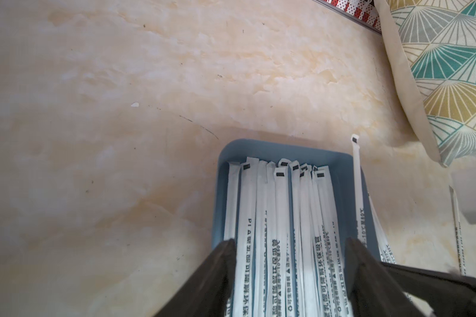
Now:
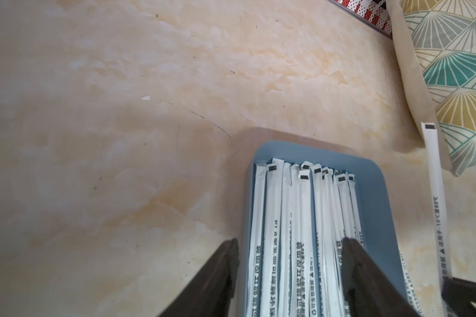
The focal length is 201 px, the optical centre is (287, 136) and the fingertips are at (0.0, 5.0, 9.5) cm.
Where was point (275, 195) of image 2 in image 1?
[249, 193]
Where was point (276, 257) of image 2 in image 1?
[250, 255]
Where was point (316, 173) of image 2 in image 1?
[294, 170]
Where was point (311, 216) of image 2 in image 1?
[288, 213]
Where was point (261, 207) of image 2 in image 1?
[235, 206]
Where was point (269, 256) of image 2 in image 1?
[242, 255]
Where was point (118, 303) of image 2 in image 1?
[111, 299]
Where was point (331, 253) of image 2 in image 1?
[309, 250]
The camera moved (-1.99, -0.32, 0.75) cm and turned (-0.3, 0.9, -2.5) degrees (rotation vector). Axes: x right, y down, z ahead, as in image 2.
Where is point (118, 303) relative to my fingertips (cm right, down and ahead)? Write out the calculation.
In image 1: (111, 299)
Lens distortion: small
Without the rotation = (111, 299) rotated by (0.3, -0.9, 2.5) degrees = (99, 292)
Disparity in x = 99 - 118 = -19 px
Pixels from centre = 99 - 287 = -188 px
Depth = (focal length * move right - pixels from centre * move ahead) / disparity = (201 * (-1.99) - (-188) * 0.75) / (-19) = (-399.99 - (-141)) / (-19) = -258.99 / (-19) = 13.6 cm
Right of the camera ~ -11.5 cm
Down from the camera ~ 10.7 cm
From the fingertips = (right, down, depth) - fingertips = (-11.5, 10.7, 13.6) - (0.0, 5.0, 9.5) = (-11.5, 5.7, 4.1) cm
Is that point where the fingertips would close? no
